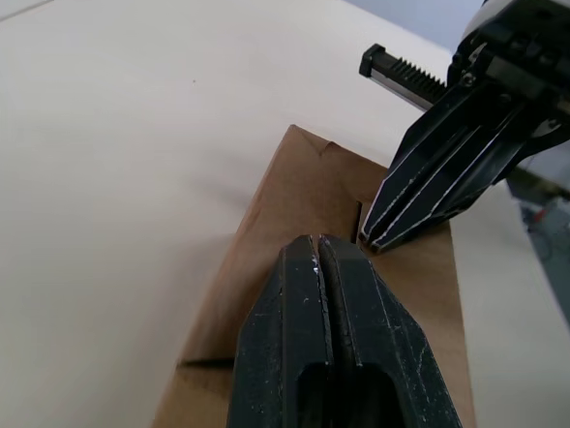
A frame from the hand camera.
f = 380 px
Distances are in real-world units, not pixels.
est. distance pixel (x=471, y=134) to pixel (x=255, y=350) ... 10cm.
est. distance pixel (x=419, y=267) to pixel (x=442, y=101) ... 6cm.
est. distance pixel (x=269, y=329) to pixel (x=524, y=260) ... 24cm.
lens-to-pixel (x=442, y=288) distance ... 11cm.
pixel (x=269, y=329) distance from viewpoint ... 6cm.
